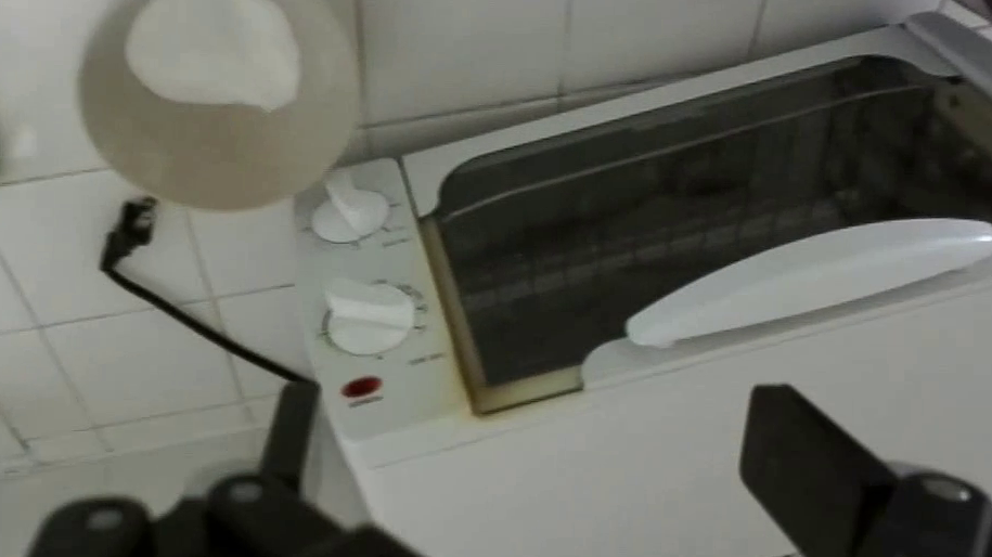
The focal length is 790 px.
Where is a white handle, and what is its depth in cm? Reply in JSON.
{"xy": [816, 282], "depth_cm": 30.0}
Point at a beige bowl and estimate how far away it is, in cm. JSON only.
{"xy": [210, 165], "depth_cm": 40.3}
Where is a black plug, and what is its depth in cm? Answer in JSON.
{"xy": [129, 230], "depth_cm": 45.8}
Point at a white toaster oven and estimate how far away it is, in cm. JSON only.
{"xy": [515, 495], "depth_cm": 36.8}
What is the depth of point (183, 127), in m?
0.40
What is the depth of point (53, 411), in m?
0.58
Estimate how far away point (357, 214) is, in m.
0.40
